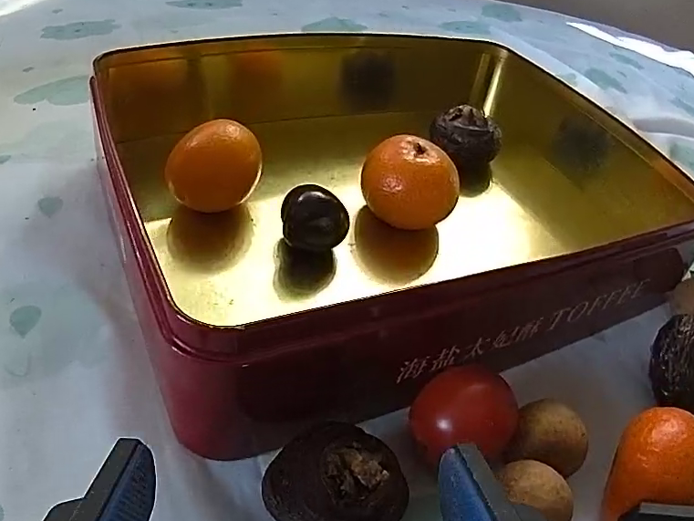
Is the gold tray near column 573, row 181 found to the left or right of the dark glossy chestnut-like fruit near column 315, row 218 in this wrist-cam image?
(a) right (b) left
a
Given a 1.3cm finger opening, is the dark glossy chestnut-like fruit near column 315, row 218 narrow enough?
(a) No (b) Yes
a
